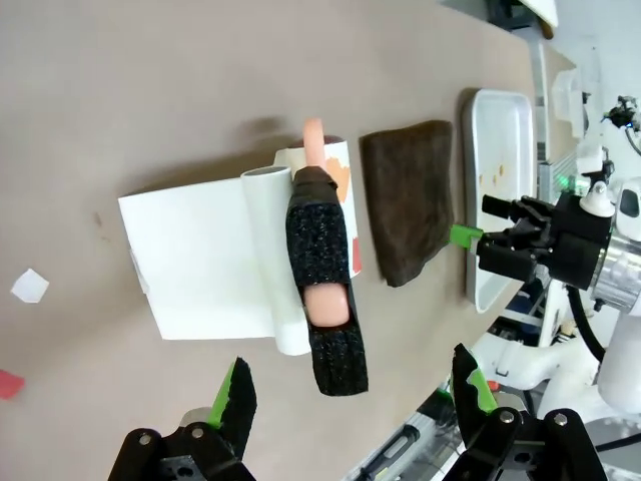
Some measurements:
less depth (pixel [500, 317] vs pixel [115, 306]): pixel [115, 306]
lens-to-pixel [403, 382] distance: 48.0 cm
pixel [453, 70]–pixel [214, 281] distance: 42.0 cm
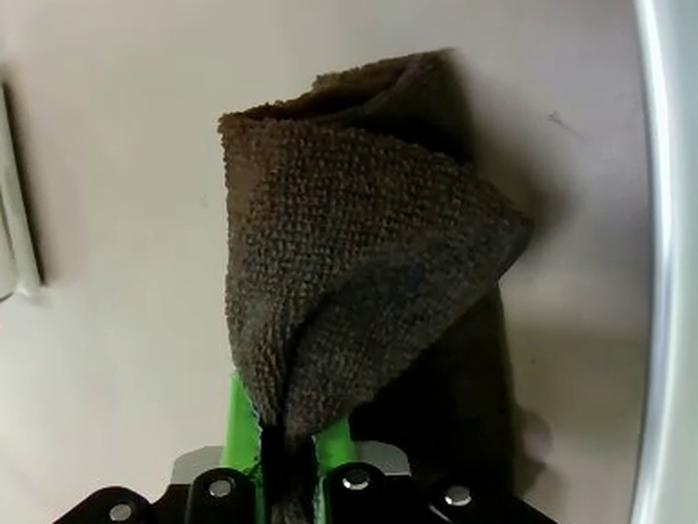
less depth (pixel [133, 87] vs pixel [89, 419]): pixel [133, 87]
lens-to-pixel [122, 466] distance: 32.0 cm
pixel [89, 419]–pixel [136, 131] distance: 16.8 cm
